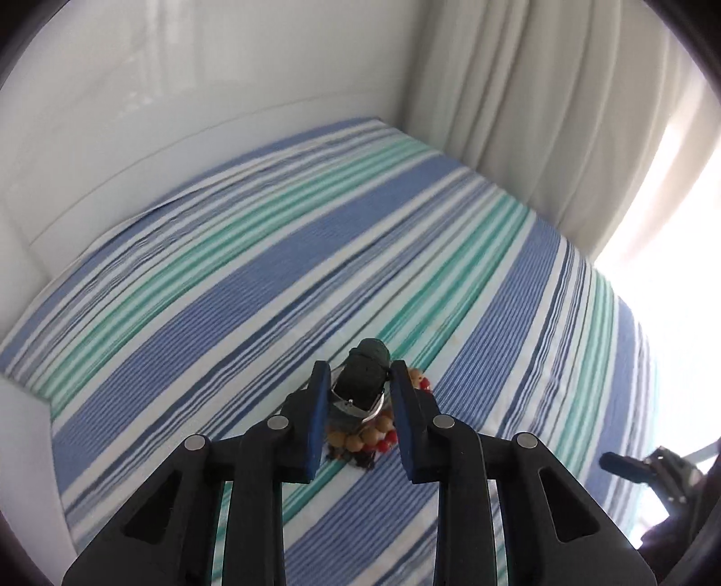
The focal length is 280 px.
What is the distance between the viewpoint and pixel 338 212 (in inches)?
12.18

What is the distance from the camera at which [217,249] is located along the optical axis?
25.8cm

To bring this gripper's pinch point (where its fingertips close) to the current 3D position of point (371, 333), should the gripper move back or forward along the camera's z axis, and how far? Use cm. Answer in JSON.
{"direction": "forward", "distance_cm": 10.0}

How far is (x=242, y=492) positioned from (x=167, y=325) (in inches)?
8.43

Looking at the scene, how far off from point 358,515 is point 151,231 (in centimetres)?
35.7

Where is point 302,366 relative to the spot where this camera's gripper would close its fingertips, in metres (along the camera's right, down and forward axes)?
(-0.043, 0.018, 0.077)

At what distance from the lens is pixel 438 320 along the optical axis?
0.245 meters

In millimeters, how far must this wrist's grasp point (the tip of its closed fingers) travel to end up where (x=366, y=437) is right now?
51

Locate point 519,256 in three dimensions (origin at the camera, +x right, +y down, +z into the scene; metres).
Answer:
(0.207, -0.054, 0.311)

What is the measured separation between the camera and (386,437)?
0.527ft

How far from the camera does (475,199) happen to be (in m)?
0.364

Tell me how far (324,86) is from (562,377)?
539mm

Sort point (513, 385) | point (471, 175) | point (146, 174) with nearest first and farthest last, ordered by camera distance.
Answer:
point (513, 385) < point (146, 174) < point (471, 175)

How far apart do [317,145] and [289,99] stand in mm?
94

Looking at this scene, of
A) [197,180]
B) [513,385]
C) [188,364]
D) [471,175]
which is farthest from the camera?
[471,175]

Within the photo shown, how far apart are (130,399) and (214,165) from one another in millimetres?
327

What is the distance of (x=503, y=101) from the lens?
36.0 centimetres

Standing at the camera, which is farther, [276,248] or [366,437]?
[276,248]

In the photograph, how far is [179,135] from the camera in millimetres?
256

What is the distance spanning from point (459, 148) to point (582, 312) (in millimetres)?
397

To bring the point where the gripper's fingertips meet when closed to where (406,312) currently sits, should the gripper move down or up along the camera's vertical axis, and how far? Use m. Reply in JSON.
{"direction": "up", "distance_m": 0.022}

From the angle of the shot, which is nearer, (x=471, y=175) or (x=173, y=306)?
(x=173, y=306)

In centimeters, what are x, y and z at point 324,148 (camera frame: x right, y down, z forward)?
(-5.3, -23.5, 39.2)

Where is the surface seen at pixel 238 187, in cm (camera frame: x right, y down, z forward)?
(-15.6, -14.3, 31.8)

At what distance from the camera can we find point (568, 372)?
0.746 feet

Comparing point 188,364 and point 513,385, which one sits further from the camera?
point 513,385

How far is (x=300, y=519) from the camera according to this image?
0.143m
